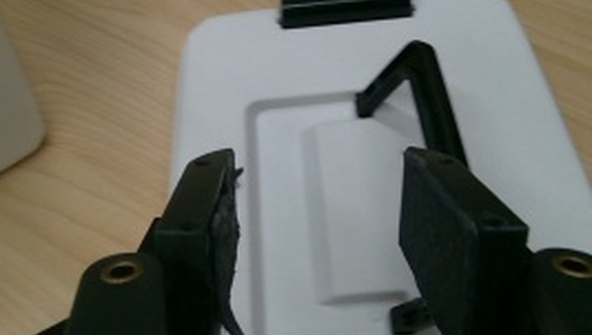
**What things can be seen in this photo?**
White plastic lid, black handle, gripper fingers, wooden table

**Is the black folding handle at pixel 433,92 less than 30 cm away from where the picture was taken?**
Yep.

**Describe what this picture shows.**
Two black gripper fingers are held over a white plastic case or lid with a raised black handle, on a light wood surface.

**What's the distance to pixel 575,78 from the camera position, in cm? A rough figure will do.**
26

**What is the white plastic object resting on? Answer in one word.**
Table

